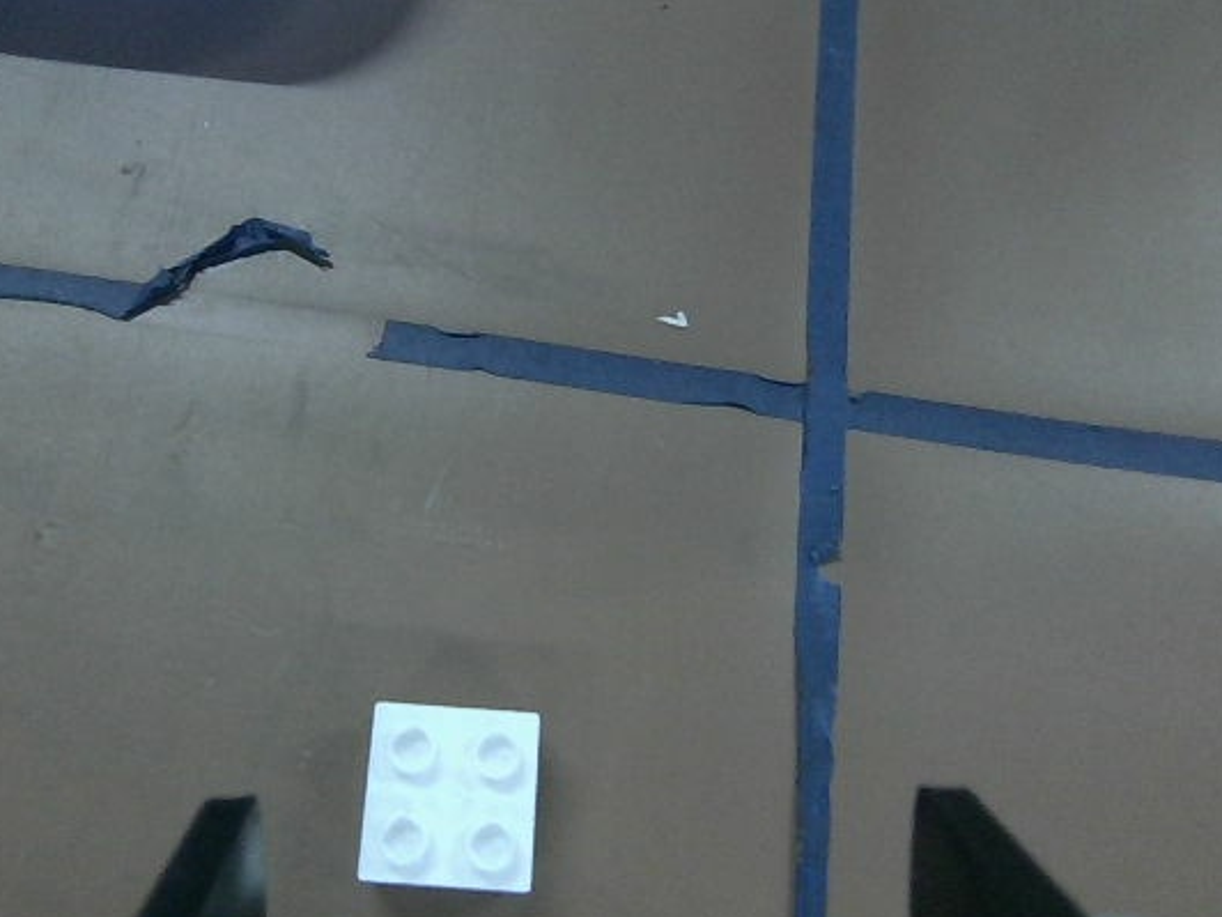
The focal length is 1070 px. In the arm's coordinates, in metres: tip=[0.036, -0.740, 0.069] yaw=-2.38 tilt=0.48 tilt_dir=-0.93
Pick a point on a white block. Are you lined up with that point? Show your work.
White block: at (455, 768)
Going straight down, the gripper lands at: (547, 826)
Offset right in the picture ≈ -0.018 m
Offset up in the picture ≈ 0.010 m
Picture right, in the arm's axes = (cos(yaw), sin(yaw)) = (cos(-2.38), sin(-2.38)) = (-0.724, -0.690)
Picture up, in the arm's axes = (-sin(yaw), cos(yaw)) = (0.690, -0.724)
Move = offset right · picture right + offset up · picture up = -0.018 · (-0.724, -0.690) + 0.010 · (0.690, -0.724) = (0.020, 0.005) m
New position = tip + move = (0.036, -0.740) + (0.020, 0.005) = (0.056, -0.735) m
Length of the move = √(0.020² + 0.005²) = 0.021 m
Lined up (within 0.02 m)? 0.021 ≥ 0.02, so no
